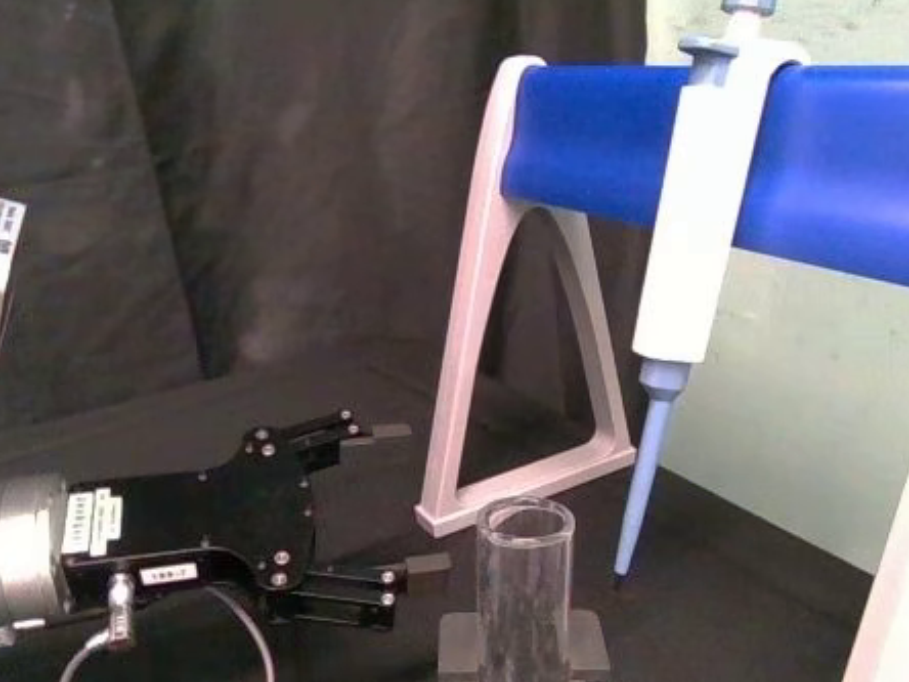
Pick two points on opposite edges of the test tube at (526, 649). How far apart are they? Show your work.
Real size ≈ 1.6 cm
Edge pixels: (480, 649), (568, 649)
Apparent size = 568 - 480 = 88 px
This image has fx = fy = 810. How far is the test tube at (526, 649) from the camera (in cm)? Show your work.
Depth = focal length × real size / apparent size = 810 × 1.6 / 88 = 14.7 cm
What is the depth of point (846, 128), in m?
0.278
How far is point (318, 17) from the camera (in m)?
0.702
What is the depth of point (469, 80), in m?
0.773
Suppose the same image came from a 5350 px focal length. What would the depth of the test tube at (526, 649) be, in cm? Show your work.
Depth = focal length × real size / apparent size = 5350 × 1.6 / 88 = 97.3 cm
